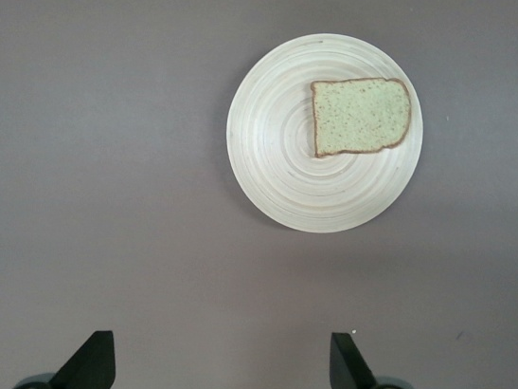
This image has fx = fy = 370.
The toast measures 14 cm across.
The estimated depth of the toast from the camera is 57 cm.
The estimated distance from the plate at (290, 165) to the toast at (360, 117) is 13 cm.
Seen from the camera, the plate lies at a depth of 61 cm.
